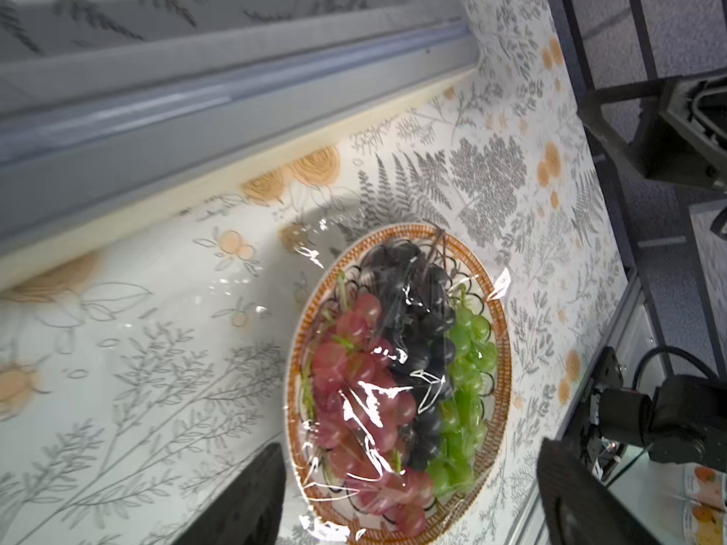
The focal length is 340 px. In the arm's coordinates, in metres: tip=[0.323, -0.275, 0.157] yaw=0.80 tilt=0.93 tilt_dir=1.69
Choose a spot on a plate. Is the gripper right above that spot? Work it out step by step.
Plate: pixel (376, 537)
Spot straight below the gripper: (254, 394)
Offset right in the picture ~ 0.065 m
Offset up in the picture ~ -0.078 m
Picture right, in the arm's axes = (cos(yaw), sin(yaw)) = (cos(0.80), sin(0.80)) = (0.697, 0.717)
Picture up, in the arm's axes = (-sin(yaw), cos(yaw)) = (-0.717, 0.697)
Move = offset right * picture right + offset up * picture up = 0.065 * (0.697, 0.717) + (-0.078) * (-0.717, 0.697) = (0.101, -0.008) m
New position = tip + move = (0.323, -0.275) + (0.101, -0.008) = (0.424, -0.283) m
Length of the move = sqrt(0.101**2 + (-0.008)**2) = 0.101 m
Lined up (within 0.02 m)? 0.101 >= 0.02, so no
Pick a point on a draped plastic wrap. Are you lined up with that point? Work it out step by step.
Draped plastic wrap: pixel (399, 368)
Spot straight below the gripper: (254, 394)
Offset right in the picture ~ 0.069 m
Offset up in the picture ~ 0.013 m
Picture right, in the arm's axes = (cos(yaw), sin(yaw)) = (cos(0.80), sin(0.80)) = (0.697, 0.717)
Picture up, in the arm's axes = (-sin(yaw), cos(yaw)) = (-0.717, 0.697)
Move = offset right * picture right + offset up * picture up = 0.069 * (0.697, 0.717) + 0.013 * (-0.717, 0.697) = (0.039, 0.059) m
New position = tip + move = (0.323, -0.275) + (0.039, 0.059) = (0.362, -0.216) m
Length of the move = sqrt(0.039**2 + 0.059**2) = 0.071 m
Lined up (within 0.02 m)? 0.071 >= 0.02, so no
